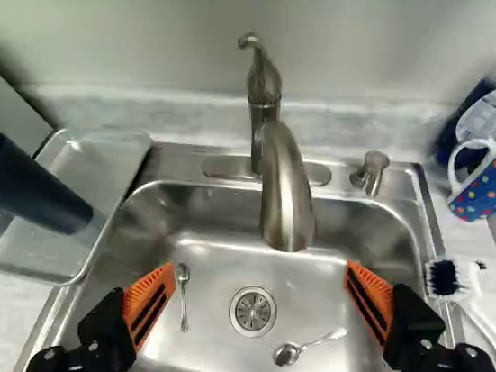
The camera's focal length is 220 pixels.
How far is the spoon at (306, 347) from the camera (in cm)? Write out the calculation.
Actual span ~ 17.0 cm
Edges: (274, 358), (346, 334)
Span in pixels = sqrt((346 - 274)**2 + (358 - 334)**2) = 76 px
Distance from the camera = focal length * actual span / span in pixels = 220 * 17.0 / 76 = 49.2 cm
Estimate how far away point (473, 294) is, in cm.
27.4
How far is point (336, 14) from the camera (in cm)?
28.9
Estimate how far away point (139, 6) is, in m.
0.31
